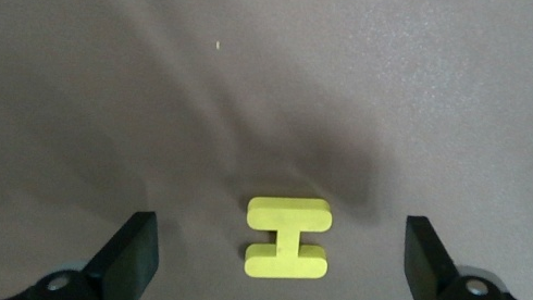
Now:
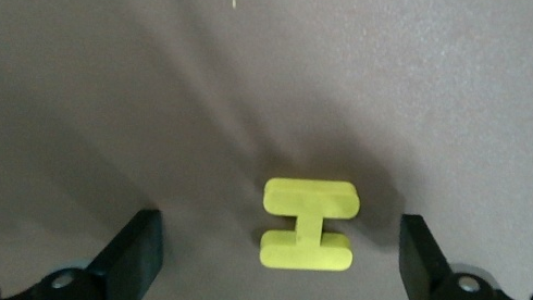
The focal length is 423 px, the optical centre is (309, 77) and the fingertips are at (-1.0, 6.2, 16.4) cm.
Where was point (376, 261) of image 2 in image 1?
[350, 268]
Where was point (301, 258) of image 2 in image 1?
[281, 268]
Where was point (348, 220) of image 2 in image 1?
[323, 232]
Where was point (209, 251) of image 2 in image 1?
[199, 251]
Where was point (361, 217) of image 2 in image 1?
[334, 229]
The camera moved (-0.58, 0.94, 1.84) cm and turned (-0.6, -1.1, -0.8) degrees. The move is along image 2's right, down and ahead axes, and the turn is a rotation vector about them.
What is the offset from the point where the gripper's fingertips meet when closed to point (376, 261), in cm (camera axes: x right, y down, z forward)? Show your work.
Match in image 1: (350, 268)
Lens distortion: small
Without the rotation = (350, 268) rotated by (0.6, 1.1, 0.8) degrees = (355, 264)
Parallax in x = 355 - 376 = -21 px
Pixels from centre = 355 - 309 = 46 px
Depth = (focal length · move right - pixels from centre · move ahead) / parallax = (423 · (-0.58) - 46 · 1.84) / (-21) = (-245.34 - 84.64) / (-21) = -329.98 / (-21) = 15.7 cm
Right of the camera = (x - centre x) · depth / focal length = (376 - 309) · 15.7 / 423 = 2.5 cm
Down from the camera = (y - centre y) · depth / focal length = (261 - 77) · 15.7 / 423 = 6.8 cm
From the fingertips = (right, down, depth) - fingertips = (2.5, 6.8, 15.7) - (-1.0, 6.2, 16.4) = (3.5, 0.6, -0.7) cm
Between the fingers? maybe
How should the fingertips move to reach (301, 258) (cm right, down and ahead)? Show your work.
Match in image 1: (281, 268)
Lens distortion: small
Without the rotation = (281, 268) rotated by (0.6, 1.1, 0.8) degrees = (287, 262)
Parallax in x = 287 - 301 = -14 px
Pixels from centre = 287 - 309 = -22 px
Depth = (focal length · move right - pixels from centre · move ahead) / parallax = (423 · (-0.58) - (-22) · 1.84) / (-14) = (-245.34 - (-40.48)) / (-14) = -204.86 / (-14) = 14.6 cm
Right of the camera = (x - centre x) · depth / focal length = (301 - 309) · 14.6 / 423 = -0.3 cm
Down from the camera = (y - centre y) · depth / focal length = (258 - 77) · 14.6 / 423 = 6.2 cm
From the fingertips = (right, down, depth) - fingertips = (-0.3, 6.2, 14.6) - (-1.0, 6.2, 16.4) = (0.7, 0.0, -1.8) cm
Between the fingers? yes
